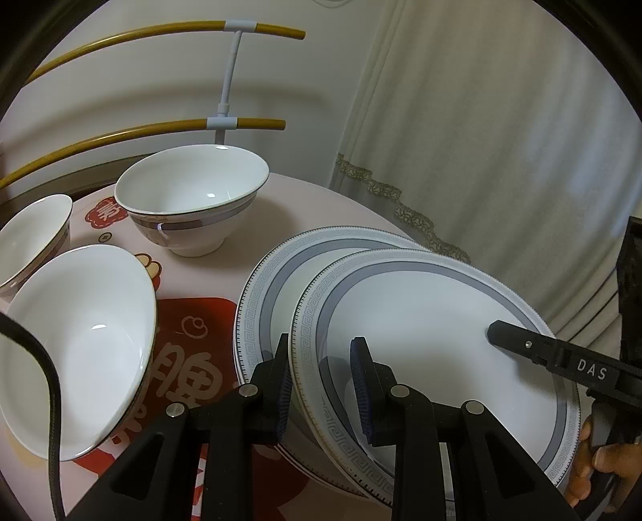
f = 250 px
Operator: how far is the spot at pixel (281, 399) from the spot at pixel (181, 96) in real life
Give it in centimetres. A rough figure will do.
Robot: 149 cm
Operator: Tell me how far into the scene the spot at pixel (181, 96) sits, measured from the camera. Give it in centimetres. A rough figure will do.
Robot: 88 cm
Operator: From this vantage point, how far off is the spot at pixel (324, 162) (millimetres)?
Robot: 1624 mm
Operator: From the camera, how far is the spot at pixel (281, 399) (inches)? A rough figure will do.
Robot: 3 in
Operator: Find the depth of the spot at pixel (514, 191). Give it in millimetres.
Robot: 656 mm
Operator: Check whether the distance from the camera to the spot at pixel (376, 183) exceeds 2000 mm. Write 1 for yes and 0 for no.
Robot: 0
